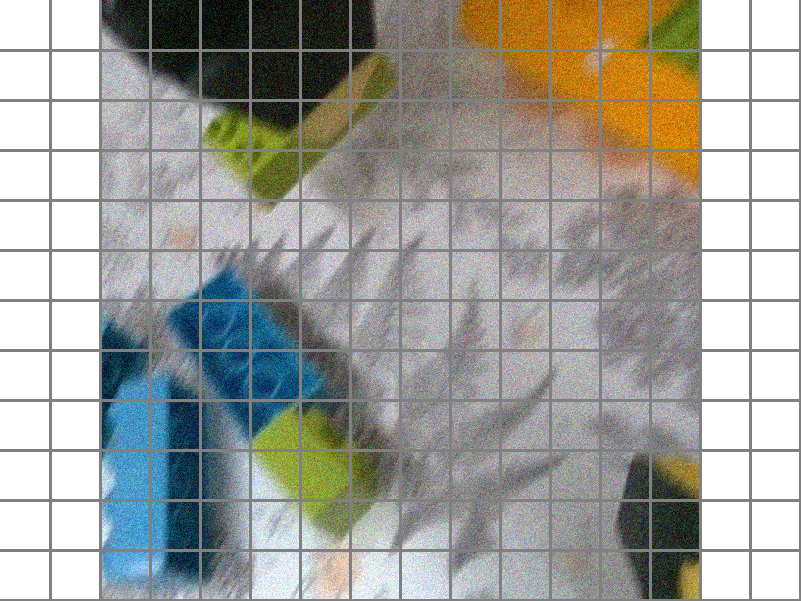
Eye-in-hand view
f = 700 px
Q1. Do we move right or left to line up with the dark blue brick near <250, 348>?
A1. Left.

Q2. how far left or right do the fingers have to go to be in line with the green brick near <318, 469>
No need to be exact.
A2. 3mm to the right.

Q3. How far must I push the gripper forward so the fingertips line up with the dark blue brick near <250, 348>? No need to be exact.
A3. ~141mm.

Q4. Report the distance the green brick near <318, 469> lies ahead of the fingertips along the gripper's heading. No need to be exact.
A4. ~87mm.

